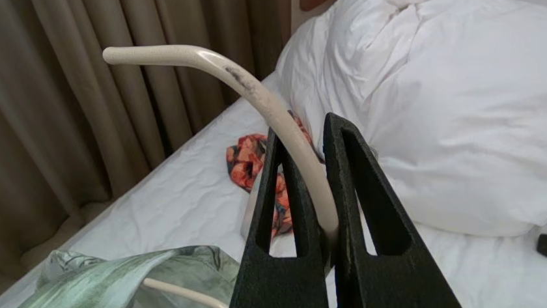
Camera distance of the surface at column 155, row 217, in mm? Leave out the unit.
1106

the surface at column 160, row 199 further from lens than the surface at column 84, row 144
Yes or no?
no

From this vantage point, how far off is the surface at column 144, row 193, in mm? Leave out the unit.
1171

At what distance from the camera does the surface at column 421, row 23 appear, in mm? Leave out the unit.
1012

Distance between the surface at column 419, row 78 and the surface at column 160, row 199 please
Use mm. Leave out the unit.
734

